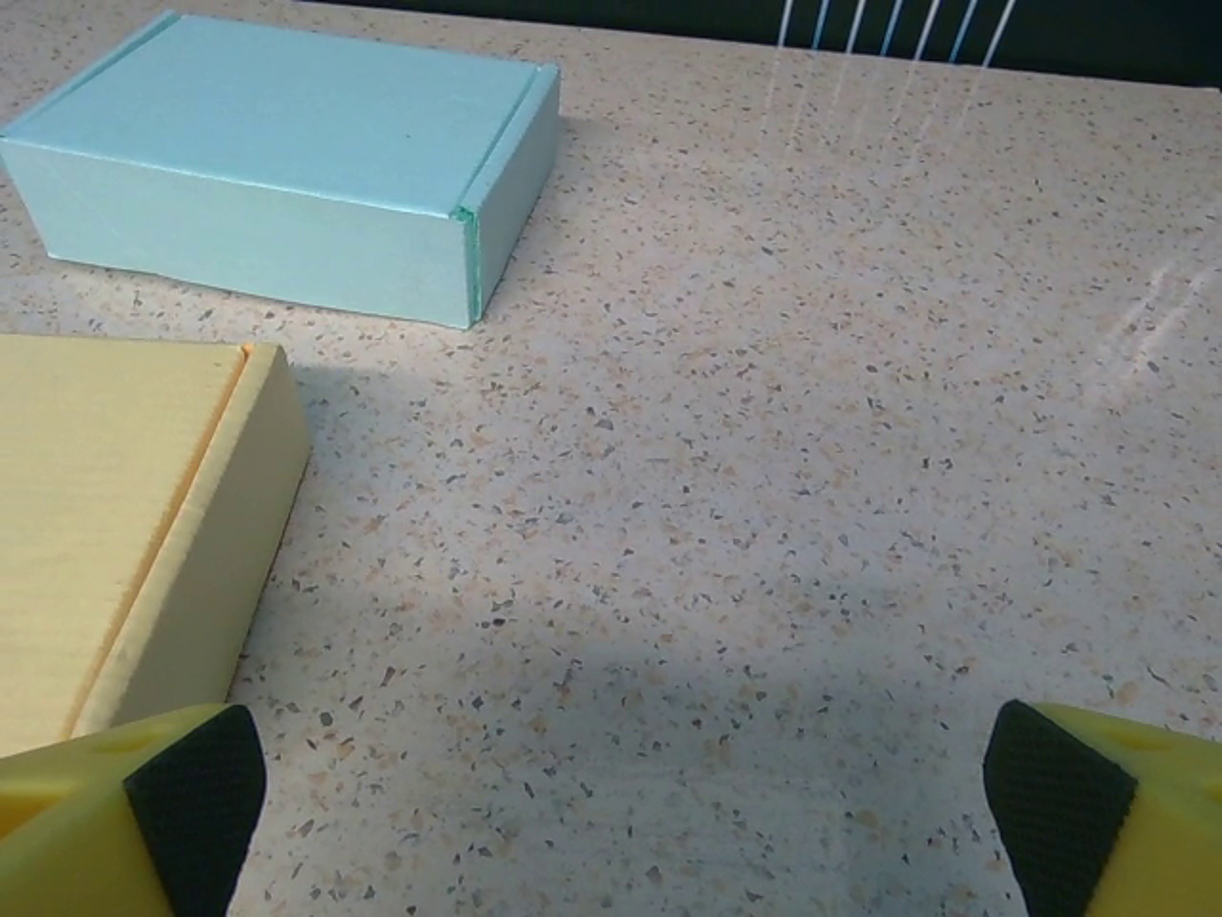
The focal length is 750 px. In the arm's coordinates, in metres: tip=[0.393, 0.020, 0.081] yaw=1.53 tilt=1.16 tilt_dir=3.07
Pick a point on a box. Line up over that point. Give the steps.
Box: pixel (281, 163)
Where the gripper would land: (600, 873)
Offset right in the image ≈ -0.099 m
Offset up in the image ≈ 0.181 m
Image right, in the arm's axes = (cos(yaw), sin(yaw)) = (cos(1.53), sin(1.53)) = (0.041, 0.999)
Image up, in the arm's axes = (-sin(yaw), cos(yaw)) = (-0.999, 0.041)
Move = offset right × image right + offset up × image up = -0.099 × (0.041, 0.999) + 0.181 × (-0.999, 0.041) = (-0.185, -0.091) m
Goal = tip + move = (0.393, 0.020) + (-0.185, -0.091) = (0.208, -0.071) m
Distance to move = √((-0.185)² + (-0.091)²) = 0.206 m
Lined up before the move (within 0.02 m)? 0.206 ≥ 0.02, so no
